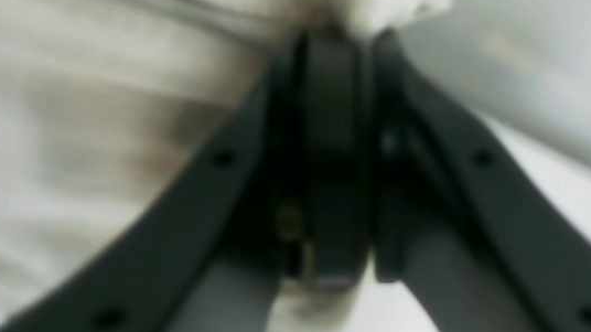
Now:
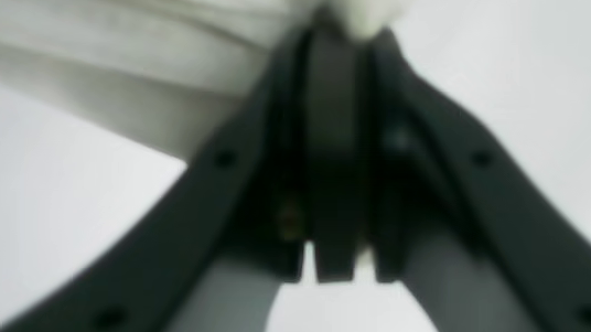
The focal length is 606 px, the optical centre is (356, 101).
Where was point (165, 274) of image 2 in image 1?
on the gripper
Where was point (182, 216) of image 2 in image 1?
on the gripper
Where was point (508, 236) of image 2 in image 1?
on the gripper
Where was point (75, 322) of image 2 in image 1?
on the gripper
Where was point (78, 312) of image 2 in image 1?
on the gripper
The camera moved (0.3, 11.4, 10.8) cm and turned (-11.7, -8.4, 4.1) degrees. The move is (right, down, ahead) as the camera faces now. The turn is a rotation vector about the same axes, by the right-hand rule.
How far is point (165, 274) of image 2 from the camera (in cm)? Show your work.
Same point in image 1: it moves with the camera, so can't triangulate
Estimated depth ≈ 6.4 cm
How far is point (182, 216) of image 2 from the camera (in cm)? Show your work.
Same point in image 1: it moves with the camera, so can't triangulate
Estimated depth ≈ 7.4 cm
